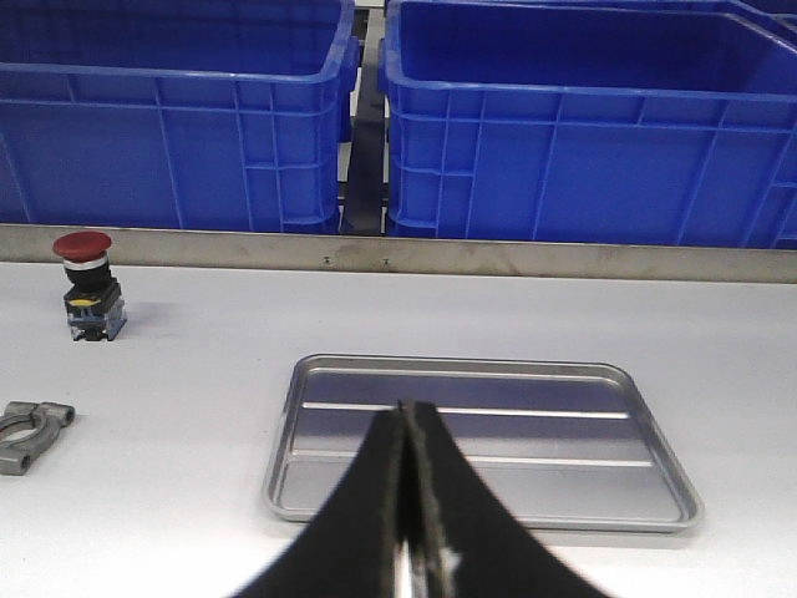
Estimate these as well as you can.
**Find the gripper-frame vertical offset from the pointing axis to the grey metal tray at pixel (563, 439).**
It's 6.1 inches down.

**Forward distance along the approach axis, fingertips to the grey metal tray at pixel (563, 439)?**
Estimated 9.1 inches.

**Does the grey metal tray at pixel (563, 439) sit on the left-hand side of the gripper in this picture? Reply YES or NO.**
NO

